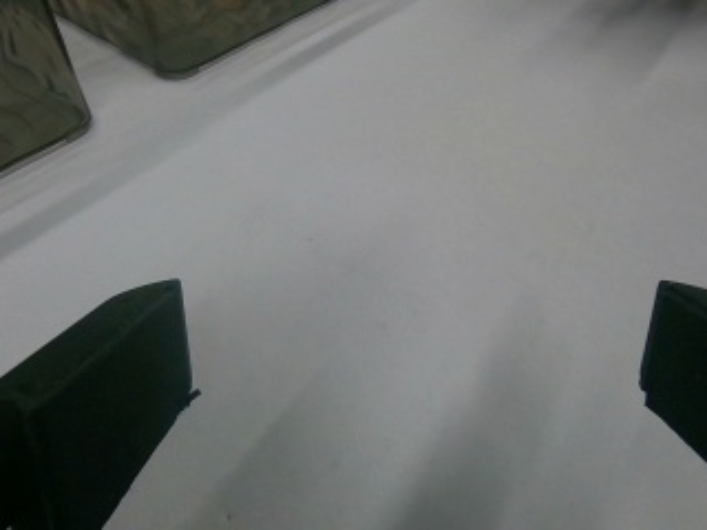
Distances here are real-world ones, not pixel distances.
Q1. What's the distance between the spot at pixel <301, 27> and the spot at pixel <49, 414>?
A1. Looks like 0.235 m.

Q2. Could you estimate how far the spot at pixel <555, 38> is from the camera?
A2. I'd say 0.269 m.

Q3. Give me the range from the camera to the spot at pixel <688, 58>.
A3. Looks like 0.272 m.

